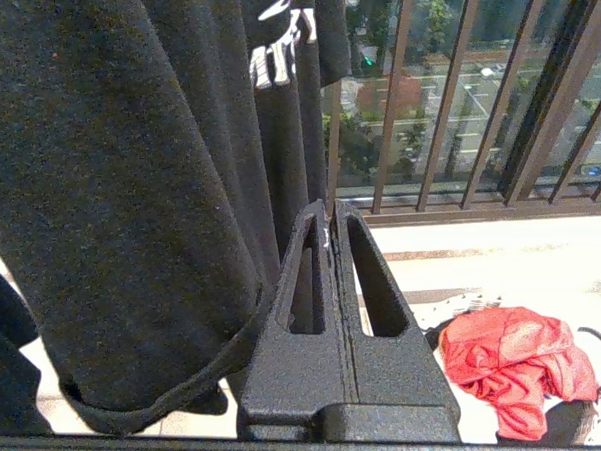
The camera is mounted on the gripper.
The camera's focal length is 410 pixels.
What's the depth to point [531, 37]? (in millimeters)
approximately 857 mm
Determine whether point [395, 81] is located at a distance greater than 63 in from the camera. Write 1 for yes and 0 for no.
0
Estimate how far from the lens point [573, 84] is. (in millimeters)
approximately 924 mm
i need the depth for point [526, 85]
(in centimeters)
approximately 94.0 cm
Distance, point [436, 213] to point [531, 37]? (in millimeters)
approximately 468 mm
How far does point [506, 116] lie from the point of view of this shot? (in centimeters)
approximately 100.3 cm
